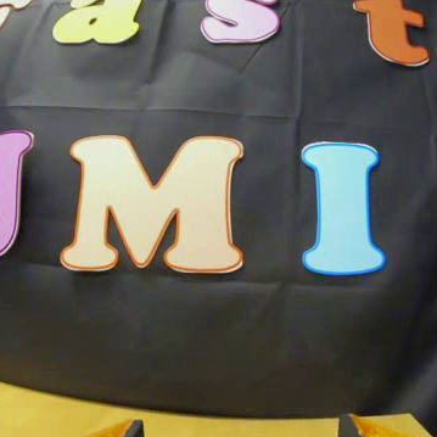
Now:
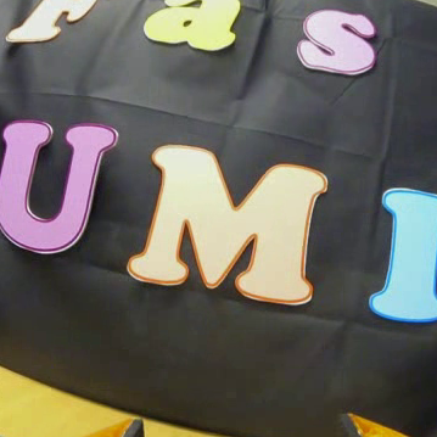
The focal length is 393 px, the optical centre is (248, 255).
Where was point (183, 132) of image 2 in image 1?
[98, 123]
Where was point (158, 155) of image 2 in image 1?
[76, 148]
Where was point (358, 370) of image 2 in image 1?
[305, 331]
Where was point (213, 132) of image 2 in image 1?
[126, 118]
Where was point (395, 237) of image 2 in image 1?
[319, 192]
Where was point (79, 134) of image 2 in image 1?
[1, 142]
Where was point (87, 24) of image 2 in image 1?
[0, 39]
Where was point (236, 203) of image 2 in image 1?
[155, 182]
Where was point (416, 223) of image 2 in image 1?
[340, 174]
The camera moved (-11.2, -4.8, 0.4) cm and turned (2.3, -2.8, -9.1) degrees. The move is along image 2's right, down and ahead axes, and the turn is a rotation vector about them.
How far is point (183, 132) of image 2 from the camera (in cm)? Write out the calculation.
Match in image 1: (98, 123)
Lens distortion: too large to triangulate
Depth ~ 88.6 cm
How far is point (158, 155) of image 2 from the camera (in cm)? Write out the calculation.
Match in image 1: (76, 148)
Lens distortion: too large to triangulate
Depth ~ 86.1 cm
